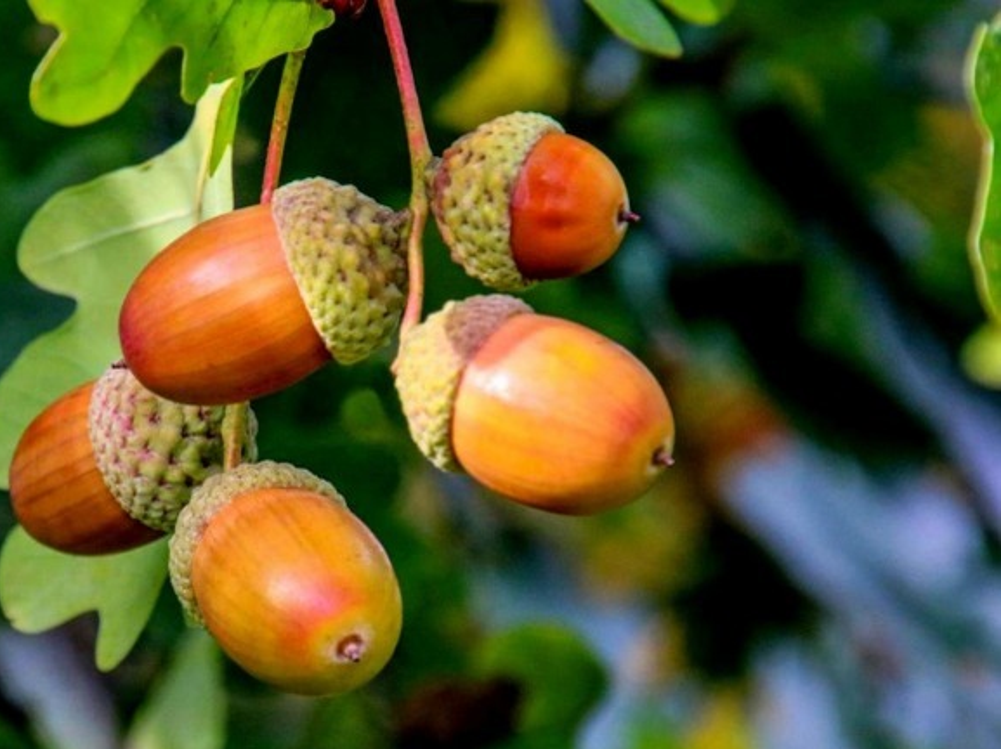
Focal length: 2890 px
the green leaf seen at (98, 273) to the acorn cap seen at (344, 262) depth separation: 44 mm
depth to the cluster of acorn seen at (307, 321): 264 mm
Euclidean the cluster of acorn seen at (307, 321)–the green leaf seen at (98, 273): 50 mm
